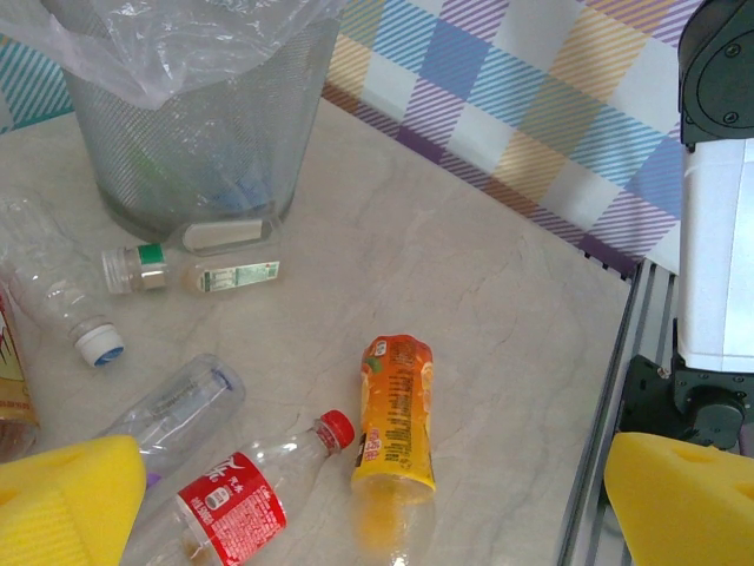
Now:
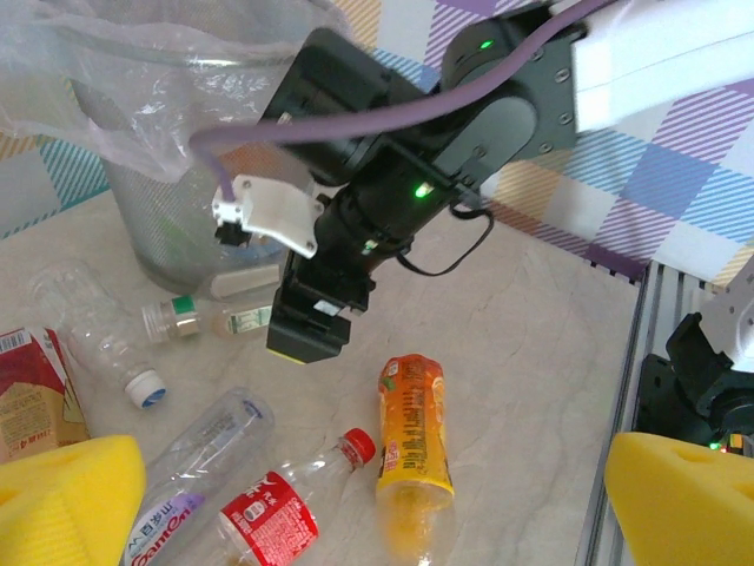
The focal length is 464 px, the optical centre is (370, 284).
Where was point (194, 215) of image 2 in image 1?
[174, 150]
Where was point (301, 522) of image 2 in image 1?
[268, 513]
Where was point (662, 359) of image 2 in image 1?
[648, 361]
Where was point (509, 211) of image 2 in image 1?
[507, 190]
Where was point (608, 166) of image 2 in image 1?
[617, 155]
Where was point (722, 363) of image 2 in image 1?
moved
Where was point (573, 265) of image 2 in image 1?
[567, 255]
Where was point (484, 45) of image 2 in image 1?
moved
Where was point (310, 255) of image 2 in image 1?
moved
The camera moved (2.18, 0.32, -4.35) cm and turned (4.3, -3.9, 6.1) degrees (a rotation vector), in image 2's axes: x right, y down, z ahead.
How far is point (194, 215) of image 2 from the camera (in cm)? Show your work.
Match in image 1: (174, 150)
Lens distortion: small
Without the rotation = (174, 150) rotated by (-4.3, 3.9, -6.1) degrees = (202, 209)
Parallax in x = 202 - 194 = 8 px, too small to triangulate
Depth ~ 45.2 cm
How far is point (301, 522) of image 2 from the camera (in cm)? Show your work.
Match in image 1: (268, 513)
Lens distortion: small
Without the rotation = (268, 513) rotated by (-4.3, 3.9, -6.1) degrees = (324, 563)
Parallax in y = 563 - 522 = 41 px
Pixels from centre = 563 - 284 = 279 px
Depth = (focal length * move down - pixels from centre * move ahead) / parallax = (464 * 0.32 - 279 * (-4.35)) / 41 = (148.48 - (-1213.65)) / 41 = 1362.13 / 41 = 33.2 cm
